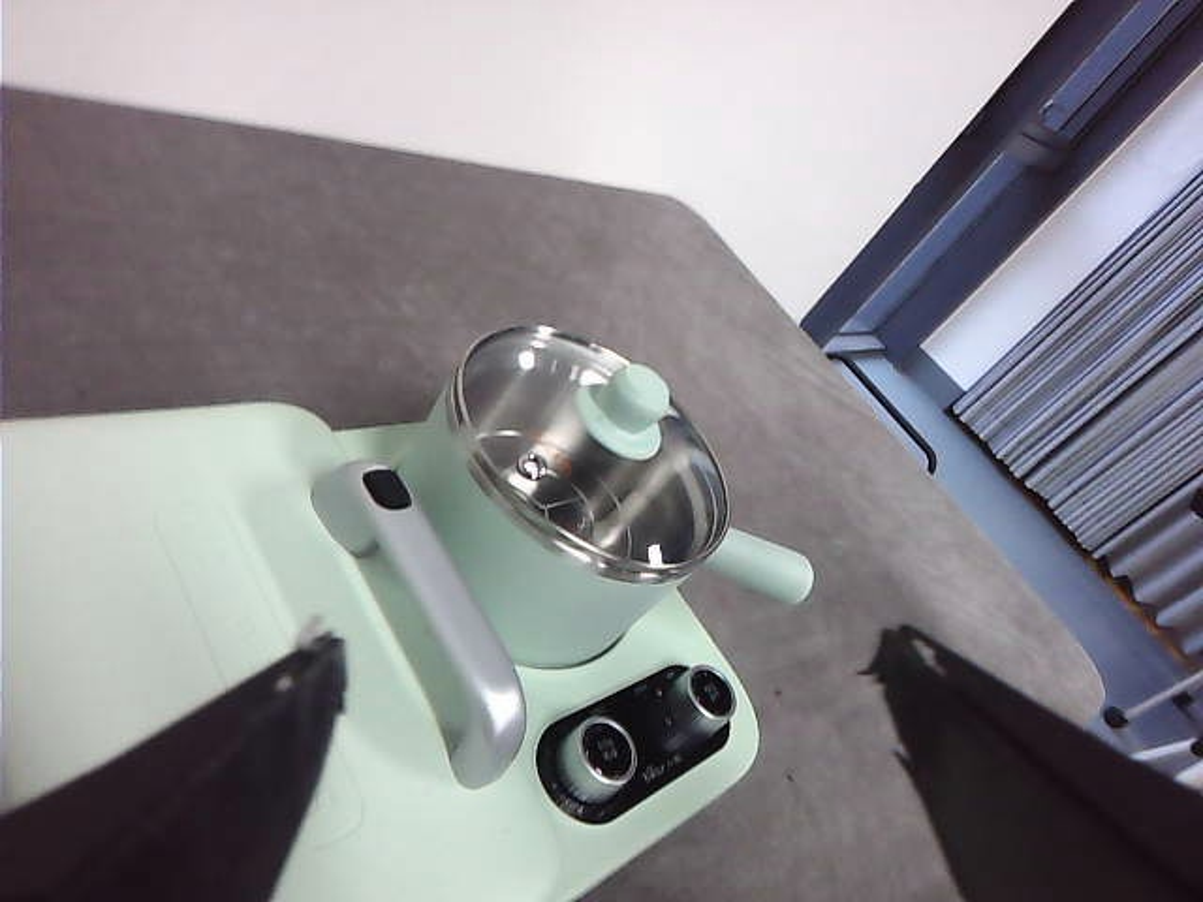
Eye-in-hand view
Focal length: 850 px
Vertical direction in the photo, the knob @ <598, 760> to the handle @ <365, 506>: up.
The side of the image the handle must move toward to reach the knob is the right.
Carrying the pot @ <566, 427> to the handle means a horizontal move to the left in the frame.
